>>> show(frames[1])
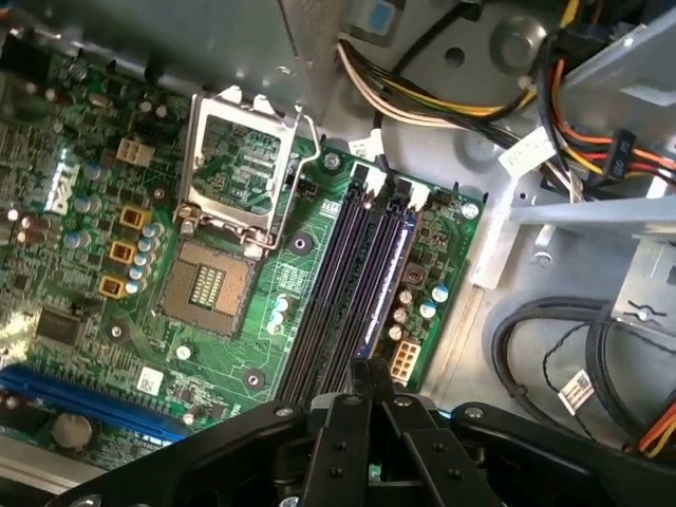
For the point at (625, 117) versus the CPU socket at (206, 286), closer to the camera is the point at (625, 117).
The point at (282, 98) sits 7 in from the camera.
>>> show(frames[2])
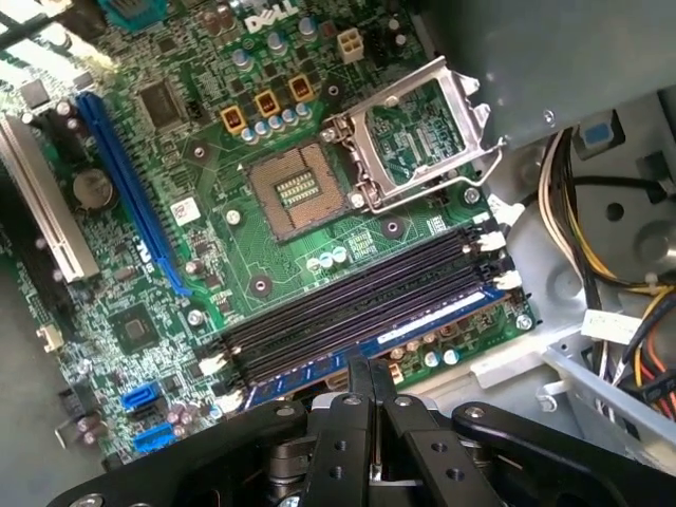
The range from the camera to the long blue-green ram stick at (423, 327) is 8 in.
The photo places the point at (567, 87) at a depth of 5 in.
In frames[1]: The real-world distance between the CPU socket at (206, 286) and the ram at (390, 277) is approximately 4 in.
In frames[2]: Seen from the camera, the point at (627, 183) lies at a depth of 9 in.
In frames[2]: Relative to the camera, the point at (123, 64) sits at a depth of 8 in.
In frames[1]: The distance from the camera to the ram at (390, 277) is 8 in.
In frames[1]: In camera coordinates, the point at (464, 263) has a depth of 8 in.
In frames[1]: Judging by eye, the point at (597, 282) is 9 in from the camera.
